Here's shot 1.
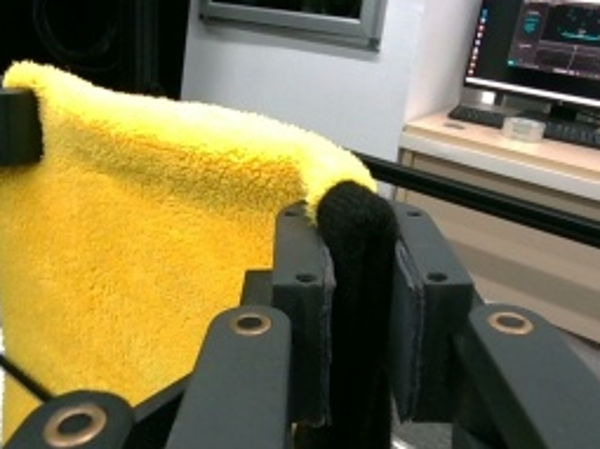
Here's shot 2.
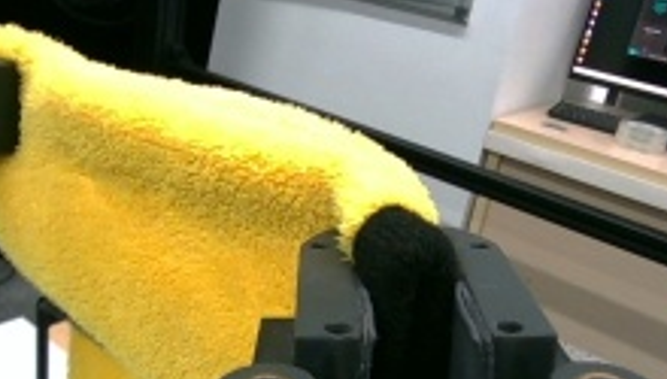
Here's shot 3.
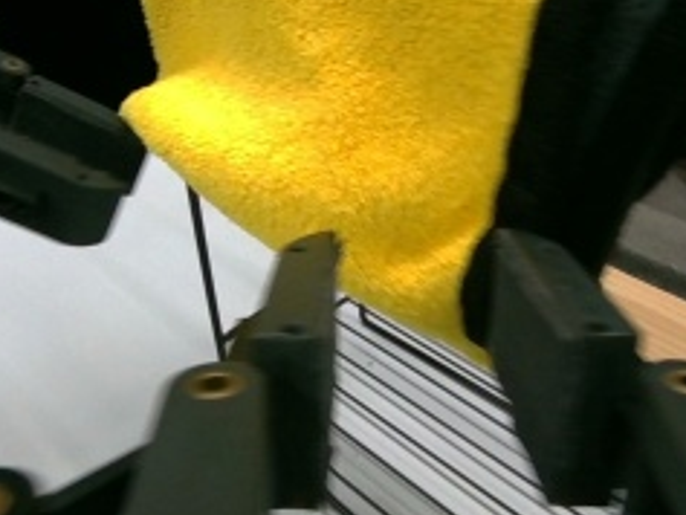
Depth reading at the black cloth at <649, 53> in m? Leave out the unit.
0.10

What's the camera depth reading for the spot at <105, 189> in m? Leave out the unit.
0.18

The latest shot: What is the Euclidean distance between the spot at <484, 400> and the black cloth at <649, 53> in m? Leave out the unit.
0.28

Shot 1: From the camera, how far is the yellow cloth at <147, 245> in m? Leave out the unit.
0.16

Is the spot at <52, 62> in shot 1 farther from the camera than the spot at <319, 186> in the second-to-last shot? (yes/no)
Yes

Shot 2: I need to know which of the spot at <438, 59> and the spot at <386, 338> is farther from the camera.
spot at <438, 59>

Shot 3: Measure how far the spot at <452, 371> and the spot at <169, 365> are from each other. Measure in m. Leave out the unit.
0.17

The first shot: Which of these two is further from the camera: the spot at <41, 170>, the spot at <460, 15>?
spot at <460, 15>

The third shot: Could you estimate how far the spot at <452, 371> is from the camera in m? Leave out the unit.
0.37

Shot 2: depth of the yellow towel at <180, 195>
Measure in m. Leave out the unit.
0.15

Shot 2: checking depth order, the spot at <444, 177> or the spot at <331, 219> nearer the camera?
spot at <331, 219>

